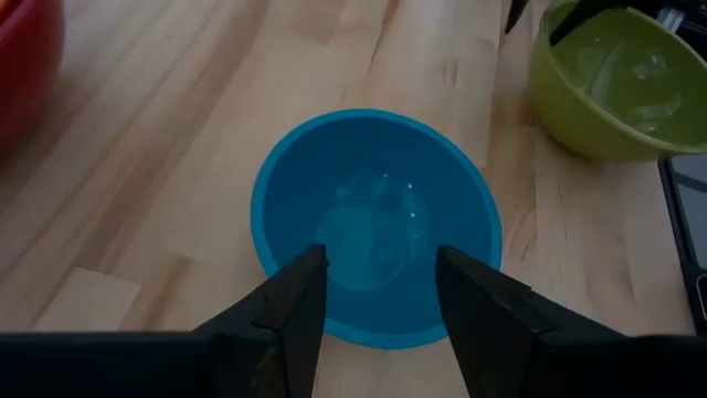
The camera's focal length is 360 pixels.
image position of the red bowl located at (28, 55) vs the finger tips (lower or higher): Higher
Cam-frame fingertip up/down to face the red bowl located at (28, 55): Up
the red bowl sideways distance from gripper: 18.6 cm left
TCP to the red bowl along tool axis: 10.8 cm
